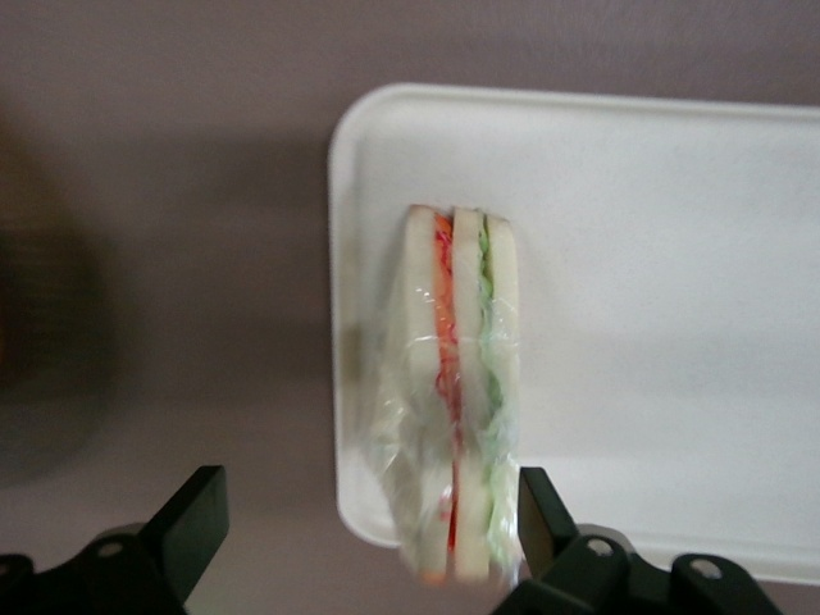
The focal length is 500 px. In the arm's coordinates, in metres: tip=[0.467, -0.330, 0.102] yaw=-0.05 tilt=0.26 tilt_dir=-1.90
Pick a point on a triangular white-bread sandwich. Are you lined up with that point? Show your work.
Triangular white-bread sandwich: pixel (461, 399)
Where the gripper would land: (391, 397)
Offset right in the image ≈ 0.029 m
Offset up in the image ≈ 0.005 m
Image right, in the arm's axes = (cos(yaw), sin(yaw)) = (cos(-0.05), sin(-0.05)) = (0.999, -0.050)
Image up, in the arm's axes = (-sin(yaw), cos(yaw)) = (0.050, 0.999)
Move = offset right · image right + offset up · image up = 0.029 · (0.999, -0.050) + 0.005 · (0.050, 0.999) = (0.029, 0.004) m
New position = tip + move = (0.467, -0.330) + (0.029, 0.004) = (0.496, -0.326) m
Distance to move = √(0.029² + 0.004²) = 0.029 m
Lined up (within 0.02 m)? 0.029 ≥ 0.02, so no
